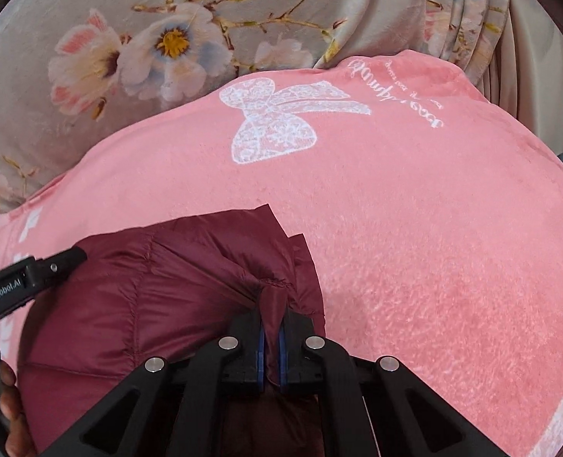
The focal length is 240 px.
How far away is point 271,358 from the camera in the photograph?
0.085 m

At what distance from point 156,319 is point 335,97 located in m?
0.407

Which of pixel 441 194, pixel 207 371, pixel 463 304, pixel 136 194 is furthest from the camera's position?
pixel 136 194

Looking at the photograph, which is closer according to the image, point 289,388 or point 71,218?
point 289,388

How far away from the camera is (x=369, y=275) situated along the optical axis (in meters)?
0.160

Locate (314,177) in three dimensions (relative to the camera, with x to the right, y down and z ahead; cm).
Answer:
(3.3, -5.1, 23.4)

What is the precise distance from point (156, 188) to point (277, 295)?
0.243m

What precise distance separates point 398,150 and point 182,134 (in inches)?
12.33

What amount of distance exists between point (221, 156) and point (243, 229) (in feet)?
0.574

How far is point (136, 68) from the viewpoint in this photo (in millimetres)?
308

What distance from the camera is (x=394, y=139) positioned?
0.833ft

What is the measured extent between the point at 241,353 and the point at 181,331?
0.155 feet

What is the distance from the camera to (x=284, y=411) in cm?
8.2

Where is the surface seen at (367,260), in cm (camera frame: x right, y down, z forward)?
(6.4, 2.3, 16.8)

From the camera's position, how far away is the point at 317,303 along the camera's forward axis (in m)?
0.135

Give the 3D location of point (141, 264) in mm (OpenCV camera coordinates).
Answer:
(-86, 22, 127)

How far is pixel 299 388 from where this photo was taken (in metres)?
0.064

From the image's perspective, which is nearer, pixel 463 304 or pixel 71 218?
pixel 463 304

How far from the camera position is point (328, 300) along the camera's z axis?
0.504 feet

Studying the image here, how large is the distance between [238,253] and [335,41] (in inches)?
19.90

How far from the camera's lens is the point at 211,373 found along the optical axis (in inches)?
2.37

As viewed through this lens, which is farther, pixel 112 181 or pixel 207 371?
pixel 112 181

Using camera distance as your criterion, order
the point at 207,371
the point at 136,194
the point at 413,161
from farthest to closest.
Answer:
the point at 136,194 > the point at 413,161 > the point at 207,371
